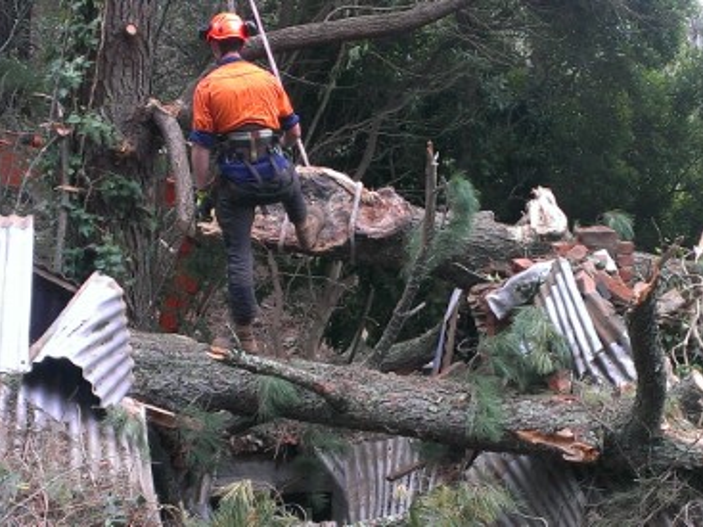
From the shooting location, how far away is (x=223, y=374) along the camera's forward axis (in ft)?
16.3

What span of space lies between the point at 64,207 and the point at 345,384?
8.35 ft

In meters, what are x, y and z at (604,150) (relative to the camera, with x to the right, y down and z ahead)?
(2.32, -1.04, 11.67)

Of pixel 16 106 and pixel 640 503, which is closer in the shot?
pixel 640 503

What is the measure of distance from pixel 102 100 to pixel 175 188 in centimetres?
83

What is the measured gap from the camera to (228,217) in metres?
5.50

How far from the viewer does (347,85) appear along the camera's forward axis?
10.9 meters

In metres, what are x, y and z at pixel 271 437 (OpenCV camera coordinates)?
(-0.41, 0.89, 6.62)

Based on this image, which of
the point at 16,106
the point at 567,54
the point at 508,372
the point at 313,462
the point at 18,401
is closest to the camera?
the point at 18,401

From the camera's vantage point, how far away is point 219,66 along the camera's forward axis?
5487 millimetres

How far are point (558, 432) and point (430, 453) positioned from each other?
2.53 feet

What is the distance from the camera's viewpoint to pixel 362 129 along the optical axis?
10.9 meters

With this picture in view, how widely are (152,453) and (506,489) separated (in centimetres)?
142

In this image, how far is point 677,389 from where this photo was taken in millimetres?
4690

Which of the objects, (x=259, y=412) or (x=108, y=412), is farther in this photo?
(x=259, y=412)

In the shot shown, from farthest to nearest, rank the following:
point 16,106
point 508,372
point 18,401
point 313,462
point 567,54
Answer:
point 567,54 > point 16,106 > point 313,462 > point 508,372 > point 18,401

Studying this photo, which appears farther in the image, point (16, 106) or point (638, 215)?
point (638, 215)

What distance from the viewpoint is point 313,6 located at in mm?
10334

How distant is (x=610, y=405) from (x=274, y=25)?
21.3 ft

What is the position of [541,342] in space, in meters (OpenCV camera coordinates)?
(0.73, 0.30, 4.88)

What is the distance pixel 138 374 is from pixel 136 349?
15cm

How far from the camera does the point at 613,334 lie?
5.20 meters

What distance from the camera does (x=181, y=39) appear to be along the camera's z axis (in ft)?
33.4
